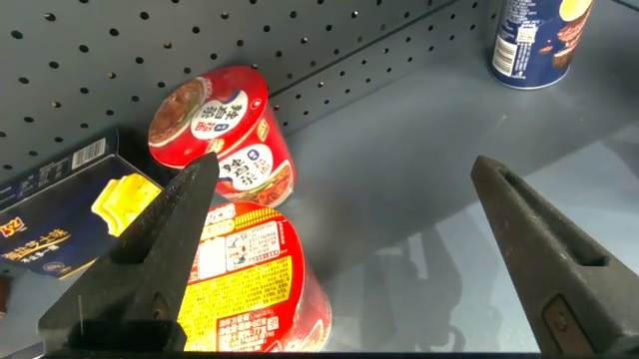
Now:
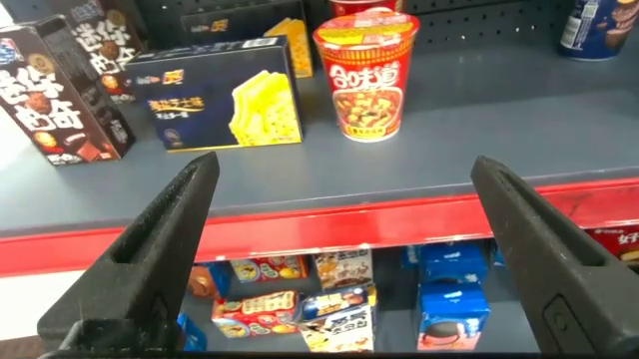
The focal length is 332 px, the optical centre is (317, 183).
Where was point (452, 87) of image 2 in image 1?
[377, 191]
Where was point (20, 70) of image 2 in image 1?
out of view
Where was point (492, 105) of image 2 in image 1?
[438, 224]
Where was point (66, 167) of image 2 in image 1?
out of view
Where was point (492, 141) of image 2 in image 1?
[458, 318]
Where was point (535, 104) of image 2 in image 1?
hidden
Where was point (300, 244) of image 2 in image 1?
out of view
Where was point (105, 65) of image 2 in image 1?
out of view
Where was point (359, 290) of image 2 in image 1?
out of view
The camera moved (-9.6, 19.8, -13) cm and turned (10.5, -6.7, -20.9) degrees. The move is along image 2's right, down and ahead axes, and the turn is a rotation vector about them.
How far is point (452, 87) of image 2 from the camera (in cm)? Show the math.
Match in image 1: (377, 191)
Lens distortion: small
With the camera's turn undone = (377, 191) rotated by (-10.5, 6.7, 20.9) degrees = (401, 282)
Disparity in y = 282 - 87 = 195 px
Pixels from centre = 282 - 183 = 99 px
Depth = (focal length × move down - pixels from centre × move ahead) / disparity = (332 × 19.8 - 99 × (-13)) / 195 = (6573.6 - (-1287)) / 195 = 7860.6 / 195 = 40.3 cm
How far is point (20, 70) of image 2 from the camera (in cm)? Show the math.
Match in image 1: out of view, so can't triangulate
Depth ≈ 30.0 cm
